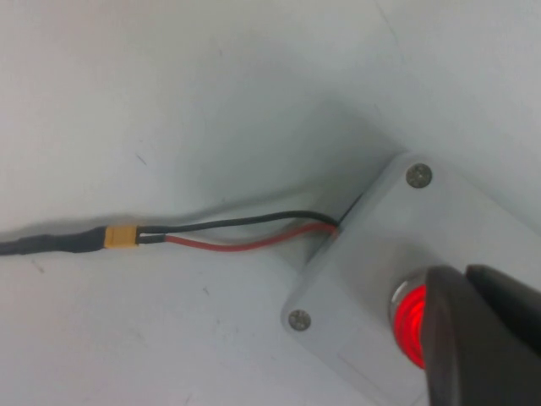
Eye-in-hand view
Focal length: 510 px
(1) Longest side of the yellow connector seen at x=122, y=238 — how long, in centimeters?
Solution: 1.6 cm.
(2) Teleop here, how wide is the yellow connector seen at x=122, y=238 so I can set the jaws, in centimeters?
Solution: 1.1 cm.
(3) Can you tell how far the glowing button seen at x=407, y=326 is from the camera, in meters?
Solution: 0.145 m.
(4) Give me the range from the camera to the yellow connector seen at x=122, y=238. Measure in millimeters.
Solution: 248 mm.
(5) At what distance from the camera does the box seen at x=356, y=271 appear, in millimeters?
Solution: 162 mm.
